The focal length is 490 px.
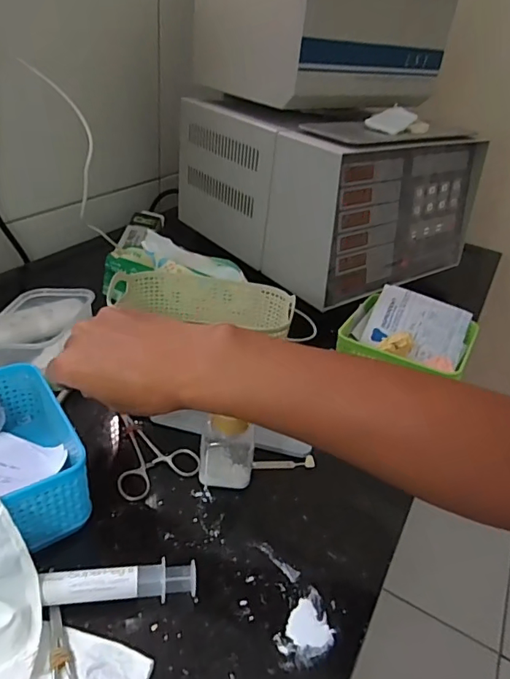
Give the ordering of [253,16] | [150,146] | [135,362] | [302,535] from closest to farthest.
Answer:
1. [135,362]
2. [302,535]
3. [253,16]
4. [150,146]

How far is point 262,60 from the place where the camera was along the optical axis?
613 mm

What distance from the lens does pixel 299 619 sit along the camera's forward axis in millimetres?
312

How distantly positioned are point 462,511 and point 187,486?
20.8 centimetres

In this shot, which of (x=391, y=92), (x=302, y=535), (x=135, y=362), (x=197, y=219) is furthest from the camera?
(x=197, y=219)

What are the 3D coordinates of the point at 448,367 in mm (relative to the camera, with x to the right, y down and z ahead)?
(212, 31, 530)

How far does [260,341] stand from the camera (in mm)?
294

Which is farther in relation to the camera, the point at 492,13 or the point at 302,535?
the point at 492,13

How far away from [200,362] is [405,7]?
610 mm

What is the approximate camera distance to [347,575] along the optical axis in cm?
34.1

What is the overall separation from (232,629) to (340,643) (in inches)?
2.63

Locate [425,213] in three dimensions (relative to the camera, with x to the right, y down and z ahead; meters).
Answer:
(0.250, -0.185, 0.710)

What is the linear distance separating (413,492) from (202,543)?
156mm

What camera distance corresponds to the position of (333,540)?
0.364 meters

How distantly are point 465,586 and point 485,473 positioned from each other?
3.089ft

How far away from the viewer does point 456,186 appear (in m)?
0.739

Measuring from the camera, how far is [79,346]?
322mm

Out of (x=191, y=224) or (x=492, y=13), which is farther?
(x=492, y=13)

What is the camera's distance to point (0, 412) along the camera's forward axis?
1.276 ft

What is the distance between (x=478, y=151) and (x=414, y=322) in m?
0.338

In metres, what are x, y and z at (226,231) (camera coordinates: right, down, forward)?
(-0.045, -0.169, 0.754)

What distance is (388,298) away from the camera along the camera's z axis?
578 millimetres
